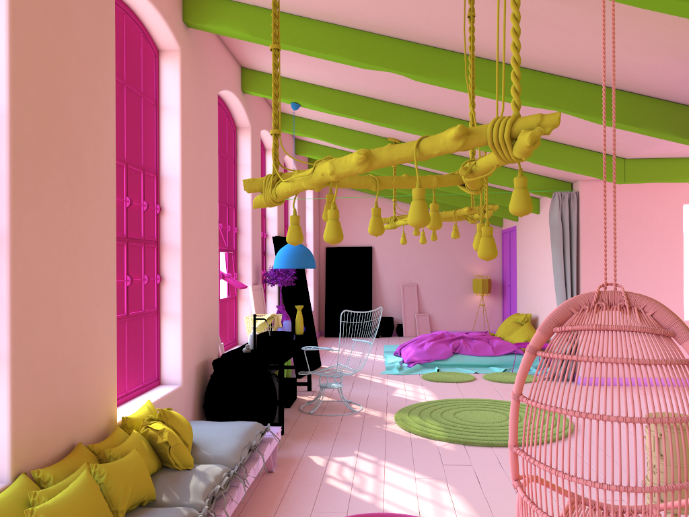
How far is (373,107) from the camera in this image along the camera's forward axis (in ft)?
23.2

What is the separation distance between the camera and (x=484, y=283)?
1405 cm

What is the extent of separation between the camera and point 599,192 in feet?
27.9

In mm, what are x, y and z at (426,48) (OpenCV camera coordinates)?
(686, -1815, 5004)

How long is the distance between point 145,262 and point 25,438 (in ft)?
6.98

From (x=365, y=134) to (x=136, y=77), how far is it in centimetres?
481

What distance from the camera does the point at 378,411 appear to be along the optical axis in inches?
277

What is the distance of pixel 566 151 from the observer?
689 cm

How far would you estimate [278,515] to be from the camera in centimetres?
411

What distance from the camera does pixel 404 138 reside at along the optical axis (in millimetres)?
8791

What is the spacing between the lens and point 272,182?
3525 millimetres

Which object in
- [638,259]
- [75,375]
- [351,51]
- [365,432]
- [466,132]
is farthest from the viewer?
[638,259]

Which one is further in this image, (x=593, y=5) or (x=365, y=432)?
(x=365, y=432)

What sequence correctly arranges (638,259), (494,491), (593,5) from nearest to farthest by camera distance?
(593,5), (494,491), (638,259)

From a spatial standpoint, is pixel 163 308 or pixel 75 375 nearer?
pixel 75 375

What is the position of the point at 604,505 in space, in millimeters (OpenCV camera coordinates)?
(989, 912, 2270)

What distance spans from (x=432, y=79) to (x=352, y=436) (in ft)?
11.5

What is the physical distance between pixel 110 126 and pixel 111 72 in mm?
354

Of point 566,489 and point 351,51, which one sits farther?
point 351,51

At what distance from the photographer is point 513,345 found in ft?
33.6

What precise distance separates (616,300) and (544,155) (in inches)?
187

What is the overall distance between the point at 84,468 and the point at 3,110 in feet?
5.82

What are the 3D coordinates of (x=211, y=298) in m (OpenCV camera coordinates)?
(-1.33, 0.33, 5.95)
